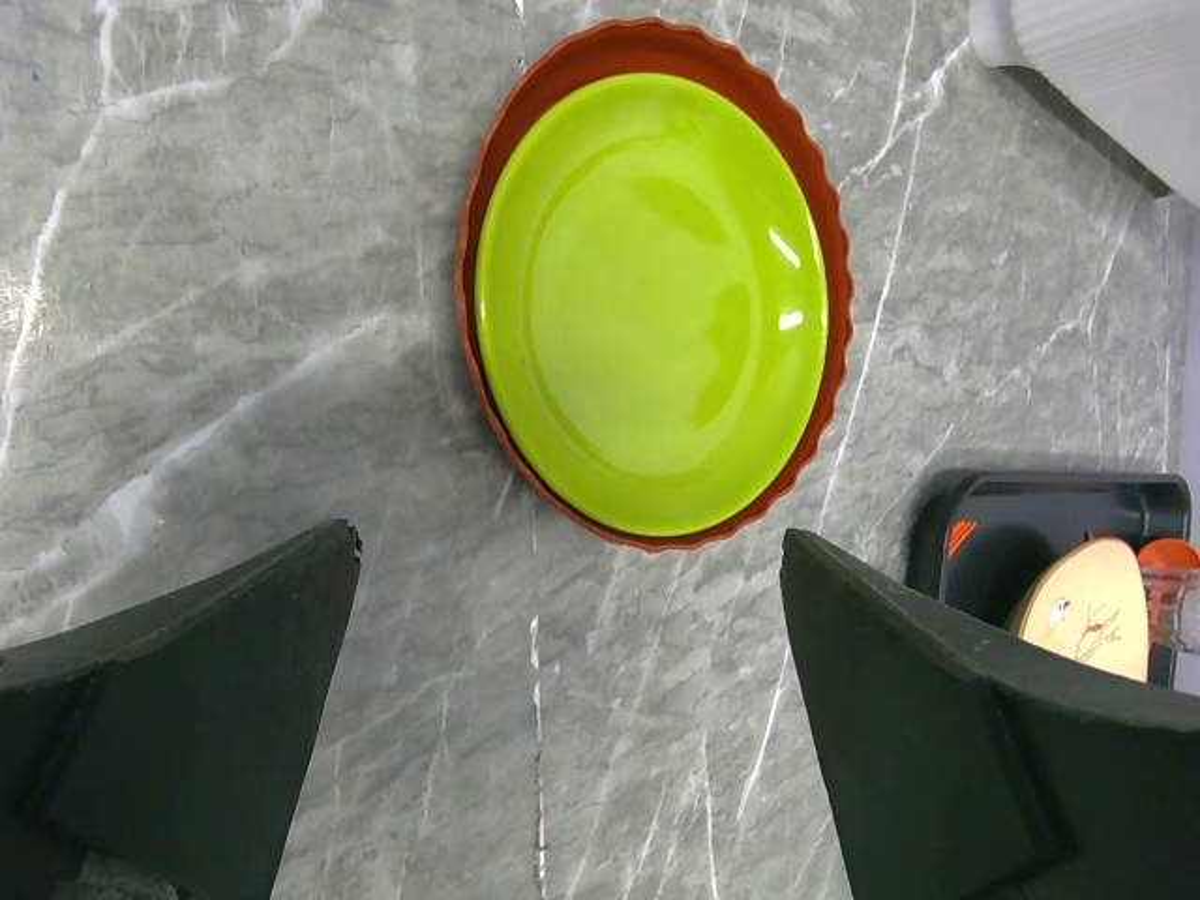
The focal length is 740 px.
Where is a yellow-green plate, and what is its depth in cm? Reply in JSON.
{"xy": [651, 300], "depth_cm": 25.5}
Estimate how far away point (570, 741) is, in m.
0.258
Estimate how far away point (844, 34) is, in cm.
31.2
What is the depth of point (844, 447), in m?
0.333
